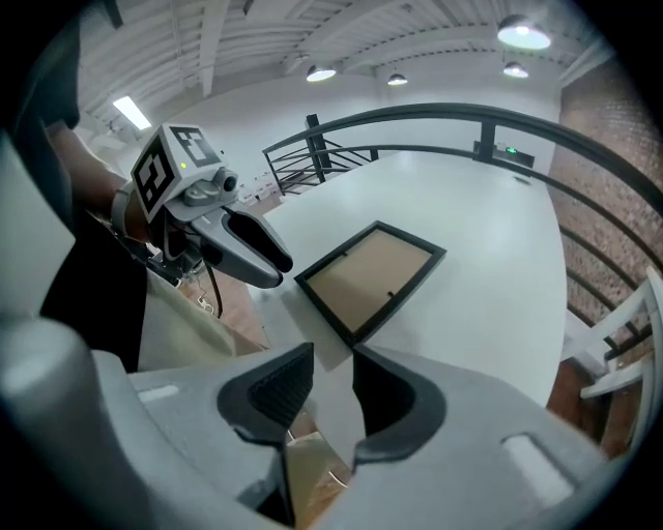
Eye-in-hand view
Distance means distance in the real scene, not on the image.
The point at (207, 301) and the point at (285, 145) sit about 7 feet from each other.
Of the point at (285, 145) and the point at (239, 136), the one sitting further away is the point at (239, 136).
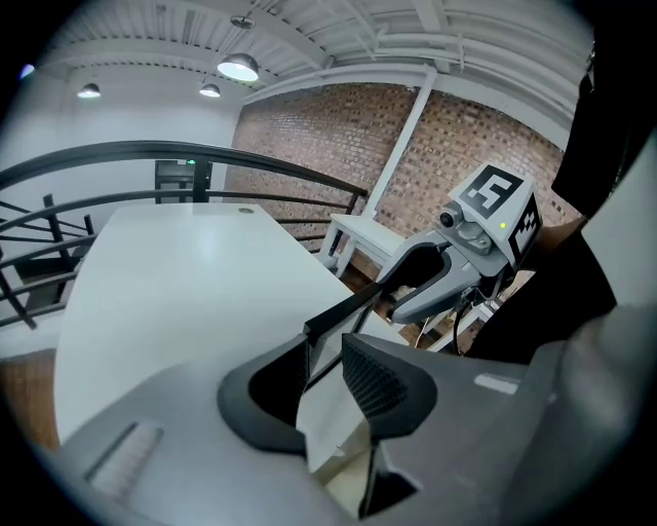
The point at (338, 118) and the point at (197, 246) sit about 8 feet from each other.
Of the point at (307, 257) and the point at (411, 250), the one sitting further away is the point at (307, 257).
